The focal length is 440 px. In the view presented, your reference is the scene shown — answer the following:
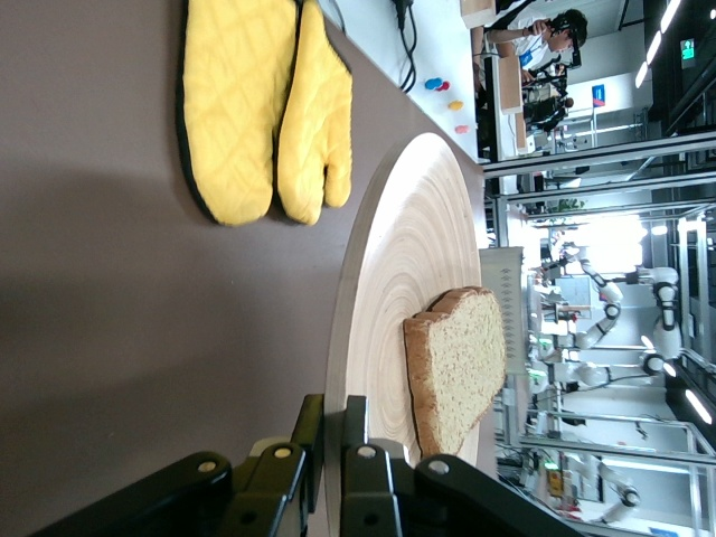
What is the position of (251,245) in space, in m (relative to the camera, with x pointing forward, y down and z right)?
(0.378, -0.024, -0.096)

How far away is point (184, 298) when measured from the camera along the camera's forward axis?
1.010 ft

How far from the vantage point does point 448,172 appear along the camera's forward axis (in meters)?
0.309

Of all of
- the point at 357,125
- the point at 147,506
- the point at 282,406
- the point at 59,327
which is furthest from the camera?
the point at 357,125

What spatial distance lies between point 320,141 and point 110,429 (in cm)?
31.3

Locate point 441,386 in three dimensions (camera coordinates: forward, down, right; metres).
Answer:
(0.301, 0.079, 0.055)

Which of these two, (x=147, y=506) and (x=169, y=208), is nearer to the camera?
(x=147, y=506)

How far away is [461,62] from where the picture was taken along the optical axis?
128.9cm

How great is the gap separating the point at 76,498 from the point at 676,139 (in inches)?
59.10

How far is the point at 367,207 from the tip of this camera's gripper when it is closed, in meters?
0.092

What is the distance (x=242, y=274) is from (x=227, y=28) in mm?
195

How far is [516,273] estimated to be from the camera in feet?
2.619

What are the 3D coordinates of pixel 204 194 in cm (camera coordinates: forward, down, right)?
(31.0, -5.7, -11.3)

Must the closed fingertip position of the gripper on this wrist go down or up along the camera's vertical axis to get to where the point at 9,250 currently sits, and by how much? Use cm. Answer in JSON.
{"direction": "up", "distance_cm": 7.4}

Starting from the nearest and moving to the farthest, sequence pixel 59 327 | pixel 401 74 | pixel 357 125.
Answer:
pixel 59 327 < pixel 357 125 < pixel 401 74

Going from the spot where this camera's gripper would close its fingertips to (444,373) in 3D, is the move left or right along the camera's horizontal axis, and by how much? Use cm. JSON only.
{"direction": "right", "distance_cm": 6.9}

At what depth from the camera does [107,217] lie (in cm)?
25.8

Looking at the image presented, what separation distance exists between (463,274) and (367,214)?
0.692 ft

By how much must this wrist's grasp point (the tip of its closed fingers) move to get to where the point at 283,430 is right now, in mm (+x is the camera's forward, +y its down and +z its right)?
(240, 84, -62)

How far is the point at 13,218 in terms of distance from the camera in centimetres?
21.4

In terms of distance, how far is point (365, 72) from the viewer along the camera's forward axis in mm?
621

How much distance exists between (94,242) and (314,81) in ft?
0.848

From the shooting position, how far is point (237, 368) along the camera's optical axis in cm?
35.3

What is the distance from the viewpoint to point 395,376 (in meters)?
0.279

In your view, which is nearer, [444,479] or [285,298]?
[444,479]

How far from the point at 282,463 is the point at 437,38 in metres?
1.130
